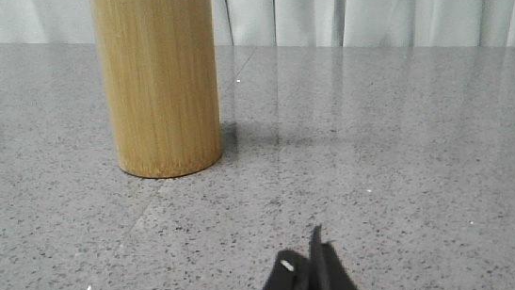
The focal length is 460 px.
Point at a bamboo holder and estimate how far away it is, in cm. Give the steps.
Position in the image: (153, 30)
Endpoints: (105, 83), (215, 74)
Size in the image = sqrt((215 - 105)^2 + (83 - 74)^2) = 110 px
Physical size ≈ 7.5 cm
Distance = focal length * physical size / size in the image = 460 * 7.5 / 110 = 31.4 cm
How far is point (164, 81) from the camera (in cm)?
31.4
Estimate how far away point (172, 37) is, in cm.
30.5
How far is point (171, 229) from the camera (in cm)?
28.5
